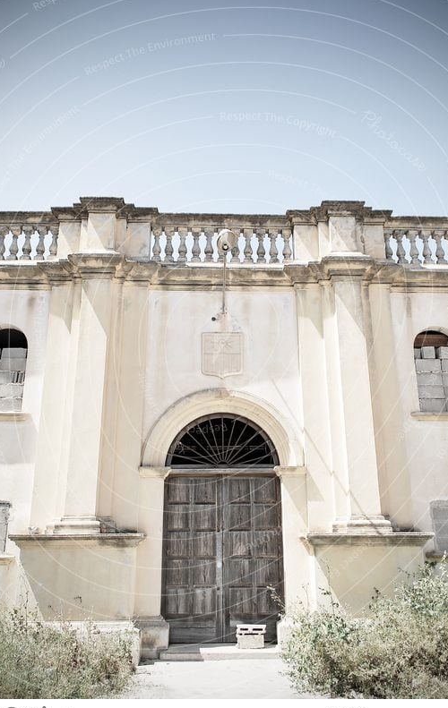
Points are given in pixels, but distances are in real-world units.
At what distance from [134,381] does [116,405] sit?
0.51 m

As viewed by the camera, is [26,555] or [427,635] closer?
[427,635]

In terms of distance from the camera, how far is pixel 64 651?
673cm

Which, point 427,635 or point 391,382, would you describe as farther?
point 391,382

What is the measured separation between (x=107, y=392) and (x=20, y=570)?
3.05 m

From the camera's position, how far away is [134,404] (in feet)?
33.0

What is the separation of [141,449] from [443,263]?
6.64 meters

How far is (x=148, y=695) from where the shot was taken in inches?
248

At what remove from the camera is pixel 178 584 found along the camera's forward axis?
940cm

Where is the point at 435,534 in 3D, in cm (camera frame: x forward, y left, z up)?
(950, -339, -290)

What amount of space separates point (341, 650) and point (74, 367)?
604 centimetres

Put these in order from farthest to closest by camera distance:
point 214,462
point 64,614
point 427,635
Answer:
1. point 214,462
2. point 64,614
3. point 427,635

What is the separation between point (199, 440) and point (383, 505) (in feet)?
10.6

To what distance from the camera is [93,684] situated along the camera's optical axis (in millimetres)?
6304

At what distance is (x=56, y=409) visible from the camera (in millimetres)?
9974

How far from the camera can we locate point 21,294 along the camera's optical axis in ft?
35.5

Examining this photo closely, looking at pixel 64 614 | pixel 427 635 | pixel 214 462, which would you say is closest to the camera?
pixel 427 635

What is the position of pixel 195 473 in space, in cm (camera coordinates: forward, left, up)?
(995, 47, -200)

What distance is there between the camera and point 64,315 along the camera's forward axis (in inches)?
417

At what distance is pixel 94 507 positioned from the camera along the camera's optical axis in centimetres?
916

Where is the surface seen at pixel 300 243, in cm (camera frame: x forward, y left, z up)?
(1119, -144, 208)

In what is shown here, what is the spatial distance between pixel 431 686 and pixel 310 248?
7.44 m
